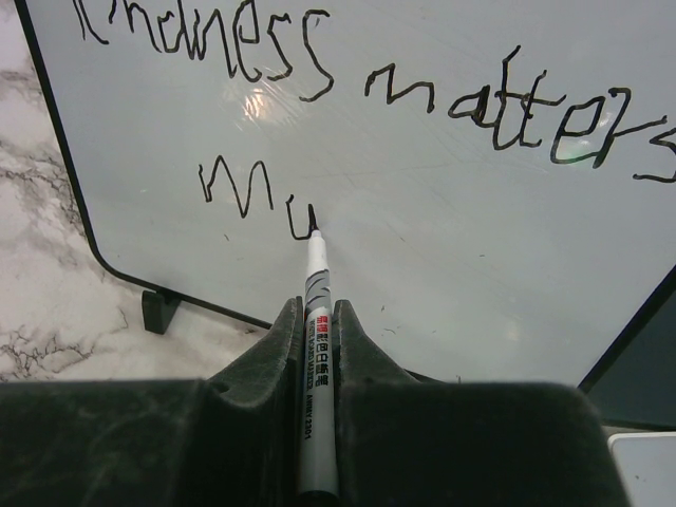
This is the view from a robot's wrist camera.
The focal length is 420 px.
**Question:** Can you tell how far point [64, 458] is from the camera?
**Answer:** 0.031 meters

**Question:** What is the distance between the camera and point [198, 306]?
**Answer:** 0.280 meters

**Question:** Is point [307, 376] nearer to the camera than point [536, 80], or the other way round?
**Answer:** Point [307, 376]

**Question:** Would you say point [487, 346] sits under 0.4 meters away from the camera?
**Answer:** Yep

**Question:** What's the depth of point [354, 164] in this frame?
**Answer:** 0.172 meters

**Question:** Distance, point [307, 376] to point [354, 164]?
**Answer:** 0.098 meters

**Question:** the camera and point [306, 52] less than 0.3 meters apart?
**Answer:** Yep

